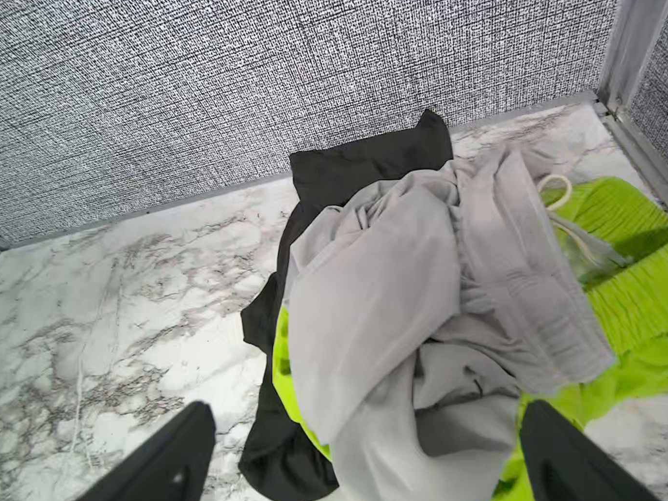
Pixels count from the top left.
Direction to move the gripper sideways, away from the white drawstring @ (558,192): left.
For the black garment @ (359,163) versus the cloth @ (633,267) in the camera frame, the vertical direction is up.
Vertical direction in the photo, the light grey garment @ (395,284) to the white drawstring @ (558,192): up.
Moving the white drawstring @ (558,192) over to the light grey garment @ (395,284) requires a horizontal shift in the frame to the left.
